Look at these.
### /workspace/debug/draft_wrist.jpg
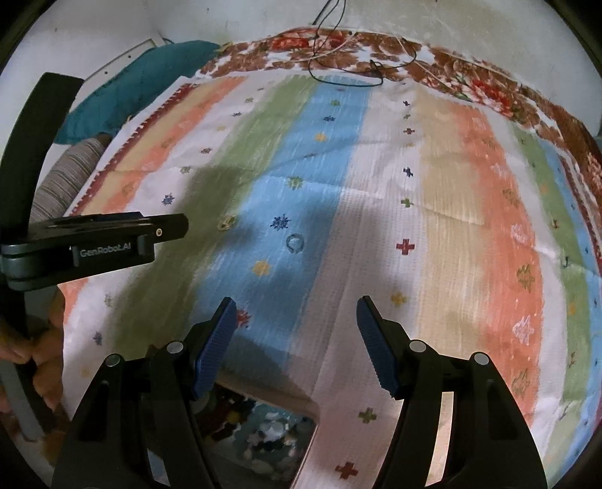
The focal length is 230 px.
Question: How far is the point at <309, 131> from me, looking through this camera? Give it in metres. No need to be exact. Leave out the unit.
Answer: 0.35

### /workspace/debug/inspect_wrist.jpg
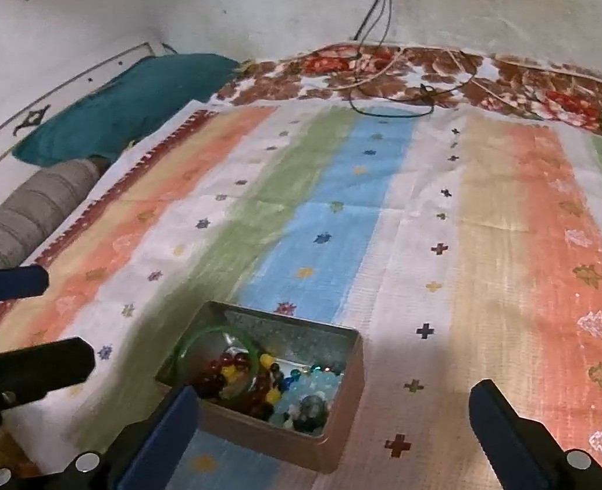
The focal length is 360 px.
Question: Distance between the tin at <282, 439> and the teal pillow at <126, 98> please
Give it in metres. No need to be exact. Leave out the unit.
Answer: 0.96

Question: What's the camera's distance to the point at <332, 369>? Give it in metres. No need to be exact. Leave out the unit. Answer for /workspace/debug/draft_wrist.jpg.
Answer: 0.18

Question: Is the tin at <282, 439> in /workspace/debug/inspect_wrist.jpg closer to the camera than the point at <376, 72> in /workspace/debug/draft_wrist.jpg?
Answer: yes

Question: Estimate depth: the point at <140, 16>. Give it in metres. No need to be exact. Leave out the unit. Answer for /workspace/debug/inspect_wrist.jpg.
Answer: 1.09

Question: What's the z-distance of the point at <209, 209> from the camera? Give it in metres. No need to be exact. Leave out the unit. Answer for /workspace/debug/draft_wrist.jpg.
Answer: 0.29

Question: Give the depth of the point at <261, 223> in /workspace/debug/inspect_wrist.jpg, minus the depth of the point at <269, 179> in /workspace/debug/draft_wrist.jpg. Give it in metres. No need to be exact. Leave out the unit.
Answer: 0.19

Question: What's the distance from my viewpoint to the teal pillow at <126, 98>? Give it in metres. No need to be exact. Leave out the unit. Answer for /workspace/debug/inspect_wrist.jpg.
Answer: 0.85

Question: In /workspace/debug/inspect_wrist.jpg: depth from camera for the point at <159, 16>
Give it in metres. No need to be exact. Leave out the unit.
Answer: 1.11

